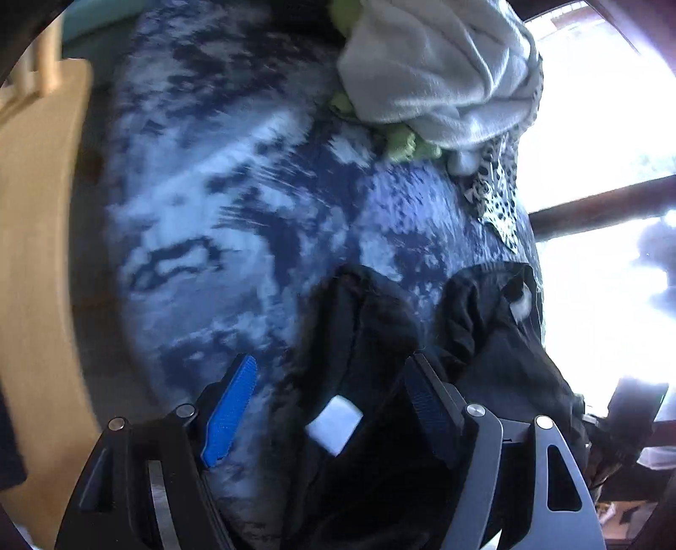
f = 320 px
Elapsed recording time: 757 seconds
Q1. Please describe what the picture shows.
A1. A two-fingered gripper is positioned above a black garment with a small white square on it, lying on a mottled blue surface beside a bright window, with a pale cloth further back and a wooden piece of furniture to the left.

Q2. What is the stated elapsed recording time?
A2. 757 seconds

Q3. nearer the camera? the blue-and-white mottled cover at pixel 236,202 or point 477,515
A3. Point 477,515, it seems.

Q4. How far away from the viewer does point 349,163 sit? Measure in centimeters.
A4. About 24.0 cm from the camera.

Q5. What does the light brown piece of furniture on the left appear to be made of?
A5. Wood

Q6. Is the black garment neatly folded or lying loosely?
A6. Lying loosely

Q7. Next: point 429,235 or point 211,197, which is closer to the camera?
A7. Point 211,197 sits closer.

